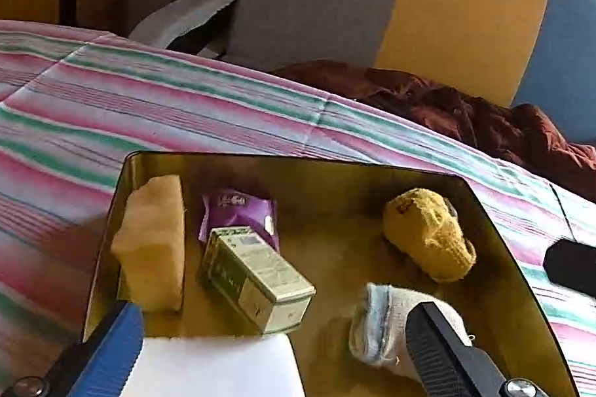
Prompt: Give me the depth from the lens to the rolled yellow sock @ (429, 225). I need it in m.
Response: Around 0.272m.

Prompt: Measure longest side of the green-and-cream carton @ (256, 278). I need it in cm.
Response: Around 7.5cm.

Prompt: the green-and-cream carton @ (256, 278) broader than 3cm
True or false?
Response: True.

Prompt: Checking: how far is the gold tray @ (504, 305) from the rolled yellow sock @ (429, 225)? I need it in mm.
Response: Around 87mm.

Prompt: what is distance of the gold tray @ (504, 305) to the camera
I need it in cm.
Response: Around 25.7cm.

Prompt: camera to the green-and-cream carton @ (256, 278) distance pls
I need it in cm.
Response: Around 21.7cm.

